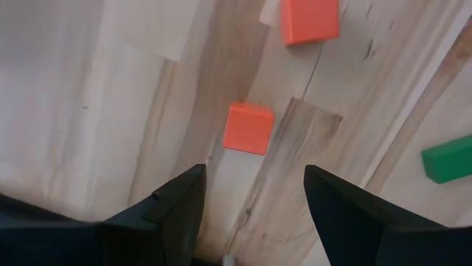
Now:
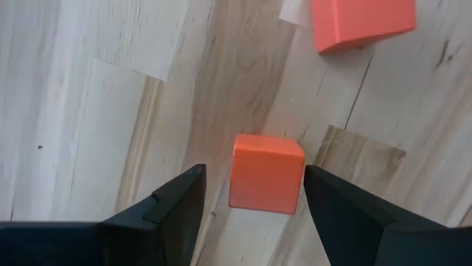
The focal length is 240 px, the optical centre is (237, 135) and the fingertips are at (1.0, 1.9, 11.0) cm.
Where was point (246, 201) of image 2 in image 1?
[235, 144]
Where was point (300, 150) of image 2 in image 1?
[272, 114]
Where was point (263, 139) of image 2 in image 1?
[246, 104]
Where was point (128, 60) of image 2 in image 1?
[152, 46]
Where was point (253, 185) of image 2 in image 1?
[238, 133]
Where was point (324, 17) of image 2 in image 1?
[286, 23]
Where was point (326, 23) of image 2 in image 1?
[287, 27]
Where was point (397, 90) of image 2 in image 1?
[338, 74]
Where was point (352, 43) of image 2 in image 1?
[302, 42]
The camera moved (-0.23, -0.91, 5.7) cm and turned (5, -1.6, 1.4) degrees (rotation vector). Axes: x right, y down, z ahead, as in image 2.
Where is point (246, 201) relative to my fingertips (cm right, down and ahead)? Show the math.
Same point in image 1: (235, 144)
Lens distortion: small
With the camera's turn undone = (235, 144) rotated by (-5, 1.6, -1.4) degrees = (242, 165)
Shift in y = 165 - 201 = -36 px
Pixels from centre = 165 - 135 = 30 px
Depth = (focal length * move down - pixels from centre * move ahead) / shift = (240 * (-0.91) - 30 * 5.7) / (-36) = (-218.4 - 171) / (-36) = -389.4 / (-36) = 10.8 cm
Right of the camera = (x - centre x) * depth / focal length = (246 - 237) * 10.8 / 240 = 0.4 cm
Down from the camera = (y - centre y) * depth / focal length = (201 - 135) * 10.8 / 240 = 3.0 cm
Offset = (right, down, depth) - fingertips = (0.4, 3.0, 10.8) - (1.0, 1.9, 11.0) = (-0.6, 1.1, -0.2) cm
Would the fingertips close on that exact spot? yes
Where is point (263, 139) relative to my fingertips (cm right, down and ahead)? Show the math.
Same point in image 1: (246, 104)
Lens distortion: small
With the camera's turn undone = (246, 104) rotated by (-5, 1.6, -1.4) degrees = (252, 125)
Shift in y = 125 - 139 = -14 px
Pixels from centre = 125 - 135 = -10 px
Depth = (focal length * move down - pixels from centre * move ahead) / shift = (240 * (-0.91) - (-10) * 5.7) / (-14) = (-218.4 - (-57)) / (-14) = -161.4 / (-14) = 11.5 cm
Right of the camera = (x - centre x) * depth / focal length = (263 - 237) * 11.5 / 240 = 1.2 cm
Down from the camera = (y - centre y) * depth / focal length = (139 - 135) * 11.5 / 240 = 0.2 cm
Offset = (right, down, depth) - fingertips = (1.2, 0.2, 11.5) - (1.0, 1.9, 11.0) = (0.2, -1.7, 0.5) cm
Would the fingertips close on that exact spot? maybe
